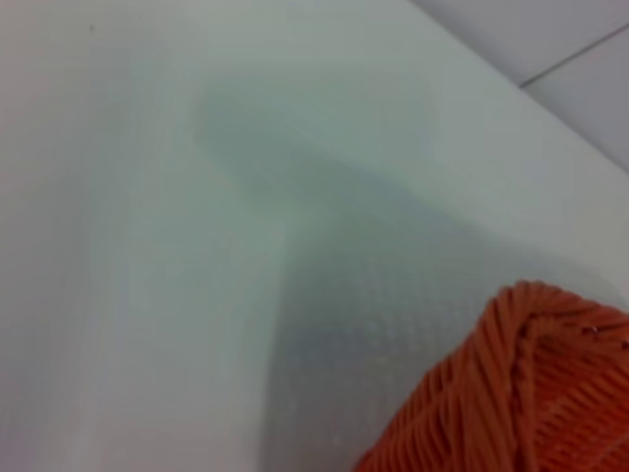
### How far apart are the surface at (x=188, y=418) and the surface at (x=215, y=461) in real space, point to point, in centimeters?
1.7 centimeters

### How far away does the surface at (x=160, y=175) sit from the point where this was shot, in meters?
0.267 meters

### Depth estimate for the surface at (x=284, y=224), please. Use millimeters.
298 millimeters

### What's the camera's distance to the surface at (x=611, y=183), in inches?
19.5 inches

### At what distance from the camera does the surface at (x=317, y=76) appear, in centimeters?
34.0 centimeters

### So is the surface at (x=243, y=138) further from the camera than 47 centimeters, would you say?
No

